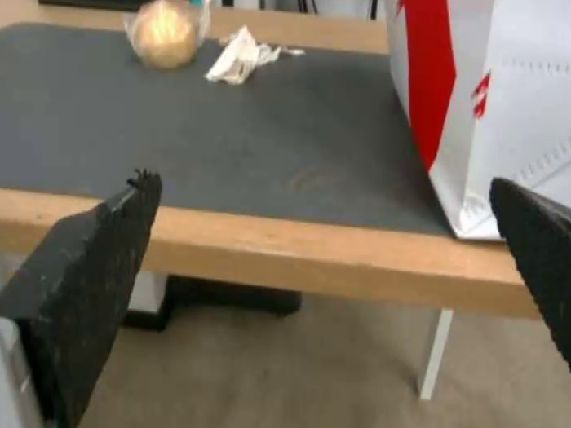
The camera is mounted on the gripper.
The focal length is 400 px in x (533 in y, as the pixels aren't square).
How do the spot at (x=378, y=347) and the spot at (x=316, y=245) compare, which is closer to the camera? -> The spot at (x=316, y=245)
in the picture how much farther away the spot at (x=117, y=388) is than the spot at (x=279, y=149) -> 74.3 cm
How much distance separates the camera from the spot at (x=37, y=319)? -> 7.2 cm
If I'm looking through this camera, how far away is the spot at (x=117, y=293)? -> 9.9 cm
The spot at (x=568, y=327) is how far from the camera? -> 9.1 cm
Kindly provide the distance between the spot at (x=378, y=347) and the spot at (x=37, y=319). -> 124.8 cm
